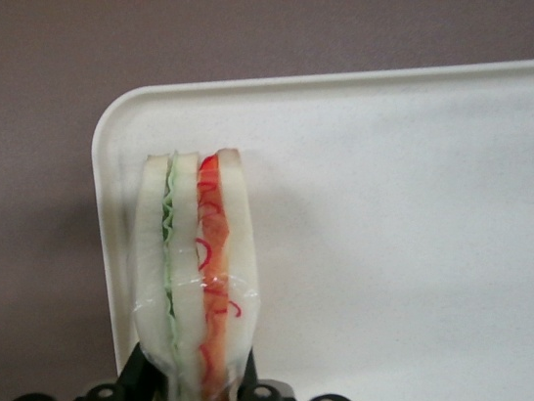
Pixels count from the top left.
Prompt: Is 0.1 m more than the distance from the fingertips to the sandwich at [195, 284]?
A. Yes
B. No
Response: A.

